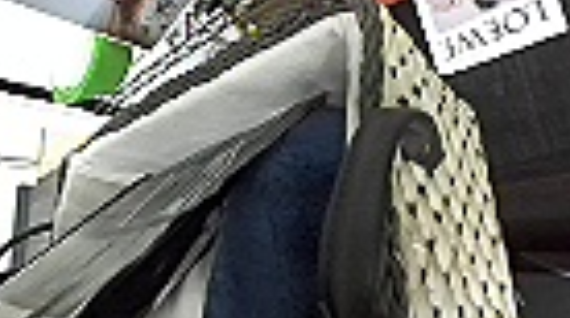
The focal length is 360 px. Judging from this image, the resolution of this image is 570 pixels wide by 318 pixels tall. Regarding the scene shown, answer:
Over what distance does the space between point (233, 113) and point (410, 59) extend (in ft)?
0.465

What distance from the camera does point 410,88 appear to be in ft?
0.692

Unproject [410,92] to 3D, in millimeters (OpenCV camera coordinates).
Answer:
(73, -38, 211)

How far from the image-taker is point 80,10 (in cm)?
38.6

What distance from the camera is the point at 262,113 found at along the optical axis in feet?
0.950

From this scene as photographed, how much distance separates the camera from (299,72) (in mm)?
255

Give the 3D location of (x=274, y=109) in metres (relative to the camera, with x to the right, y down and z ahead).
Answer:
(-0.008, -0.039, 0.285)

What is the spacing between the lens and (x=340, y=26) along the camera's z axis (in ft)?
0.729

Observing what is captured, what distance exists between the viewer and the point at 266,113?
289 mm

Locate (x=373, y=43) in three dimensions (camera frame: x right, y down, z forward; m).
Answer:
(0.050, -0.065, 0.202)

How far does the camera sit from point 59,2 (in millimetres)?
371

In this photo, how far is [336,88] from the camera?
0.862 feet

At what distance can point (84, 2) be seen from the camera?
380 mm

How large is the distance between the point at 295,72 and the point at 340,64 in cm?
3.2

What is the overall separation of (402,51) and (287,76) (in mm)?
82
